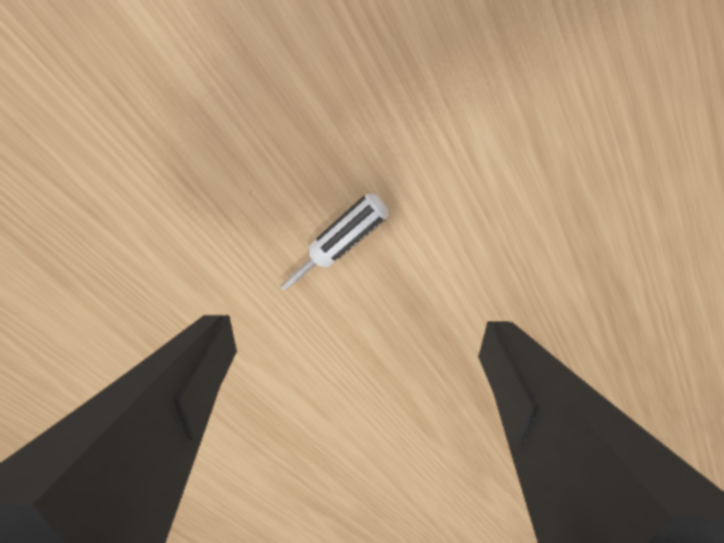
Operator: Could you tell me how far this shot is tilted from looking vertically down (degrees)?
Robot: 27
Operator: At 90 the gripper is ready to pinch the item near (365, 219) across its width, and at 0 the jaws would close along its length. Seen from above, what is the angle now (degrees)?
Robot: 43
